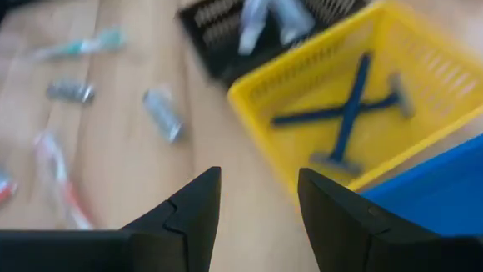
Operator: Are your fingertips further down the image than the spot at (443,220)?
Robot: no
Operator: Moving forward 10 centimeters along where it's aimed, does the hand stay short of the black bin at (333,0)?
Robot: yes
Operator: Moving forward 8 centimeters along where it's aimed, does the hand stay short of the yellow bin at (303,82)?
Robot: yes
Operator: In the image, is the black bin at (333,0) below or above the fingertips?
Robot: above
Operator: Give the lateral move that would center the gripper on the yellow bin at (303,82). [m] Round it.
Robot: right: 0.05 meters
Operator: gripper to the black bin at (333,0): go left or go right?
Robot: right
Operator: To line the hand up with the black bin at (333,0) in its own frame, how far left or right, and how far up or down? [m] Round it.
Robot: right: 0.08 meters, up: 0.08 meters
